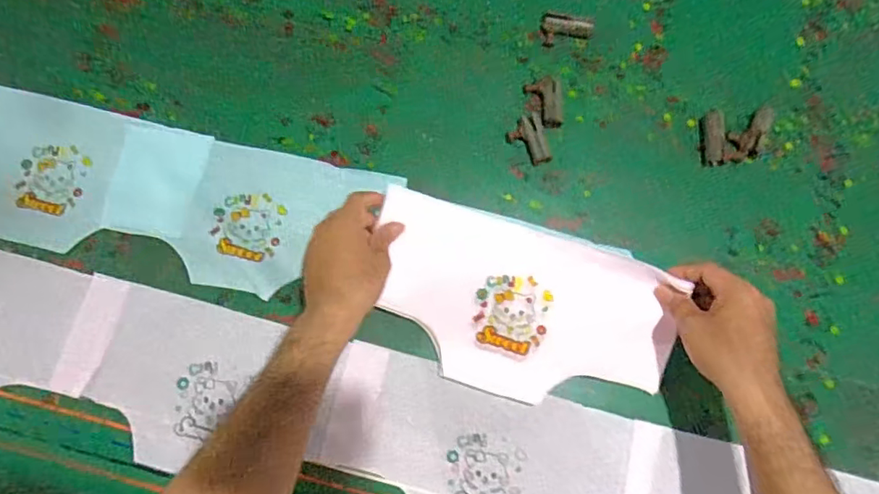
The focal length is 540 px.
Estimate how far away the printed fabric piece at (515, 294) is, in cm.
55.0
